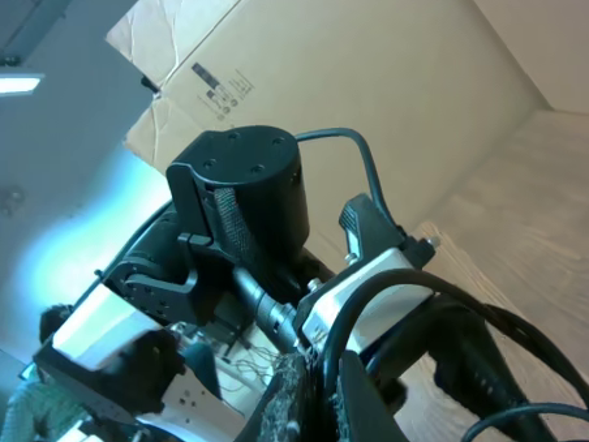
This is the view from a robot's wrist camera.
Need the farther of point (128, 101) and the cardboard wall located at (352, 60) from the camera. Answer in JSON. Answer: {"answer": "point (128, 101)"}
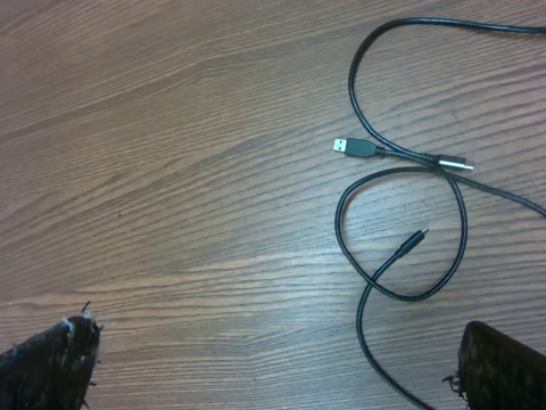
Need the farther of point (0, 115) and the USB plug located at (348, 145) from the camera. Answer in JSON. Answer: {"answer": "point (0, 115)"}
